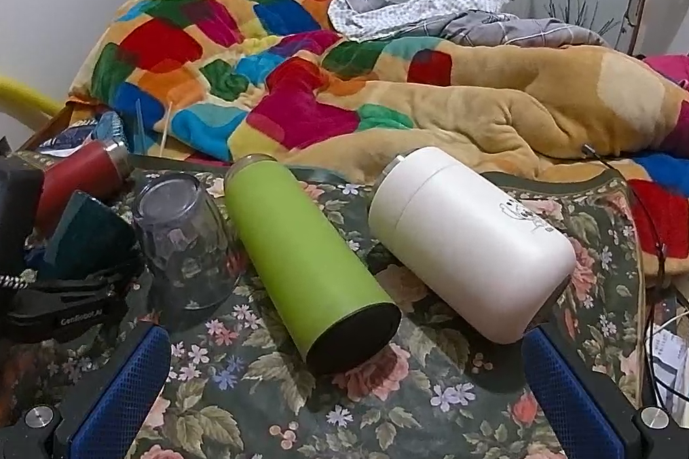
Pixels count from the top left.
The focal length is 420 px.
(1) To push the white flask seen at 463,244 toward the green bottle seen at 307,277, should I put my hand on the right or left side of the white flask seen at 463,244, as seen from the camera?
Solution: right
(2) If the robot shifts sideways to the camera's right, does it go away from or toward the white flask seen at 463,244?
Solution: toward
